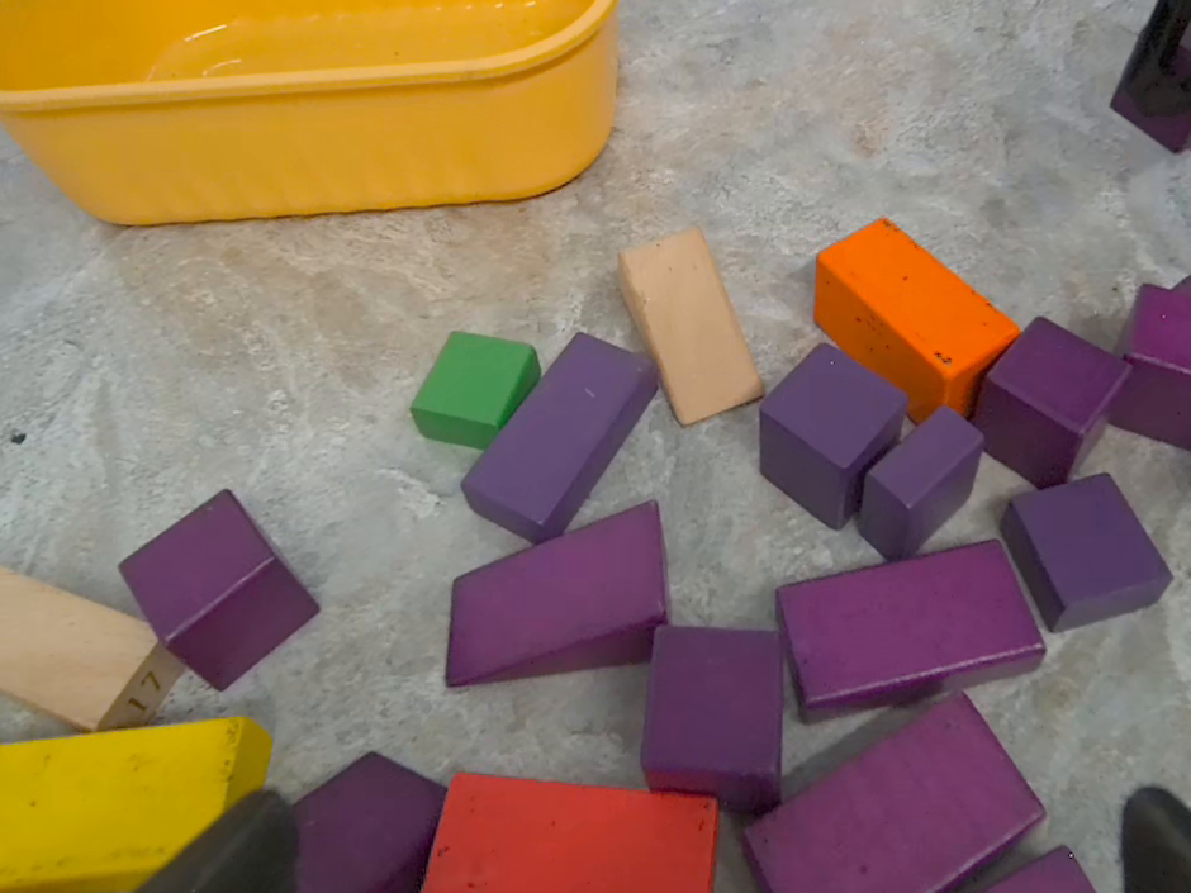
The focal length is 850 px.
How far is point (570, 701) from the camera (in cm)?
21.3
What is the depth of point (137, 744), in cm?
19.8
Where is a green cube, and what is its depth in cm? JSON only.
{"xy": [475, 389], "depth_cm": 25.9}
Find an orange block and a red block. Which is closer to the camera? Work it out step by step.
Orange block: at (915, 331), depth ≈ 24.3 cm
Red block: at (566, 870), depth ≈ 17.6 cm
Compare the depths: 17.6 < 24.3
Answer: red block
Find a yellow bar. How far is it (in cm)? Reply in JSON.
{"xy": [28, 817], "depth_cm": 18.9}
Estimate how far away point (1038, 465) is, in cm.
23.8
